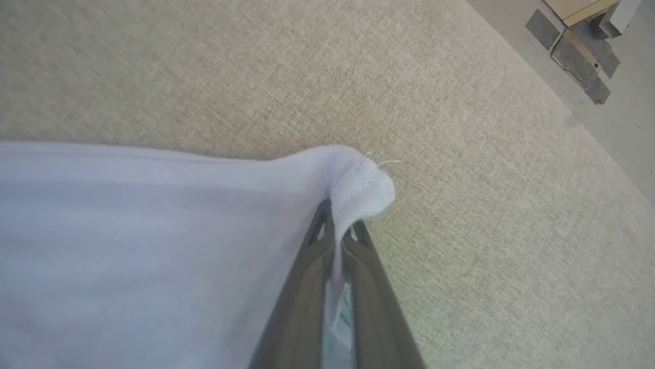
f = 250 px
Q1. Need depth of the garment at pixel <128, 230> from the camera.
A1. 101 mm.

Q2. depth from camera for the spot at pixel <401, 152>
A2. 123 mm.

Q3. Depth estimate for the spot at pixel <561, 340>, please.
A3. 141 mm.

Q4. The spot at pixel <431, 170> is how far from the camera?
A4. 125 mm.

Q5. How far does the camera sit from the spot at pixel <392, 125>?
A5. 122 mm.

Q6. camera to the spot at pixel <466, 235> distance pls
A6. 128 mm.

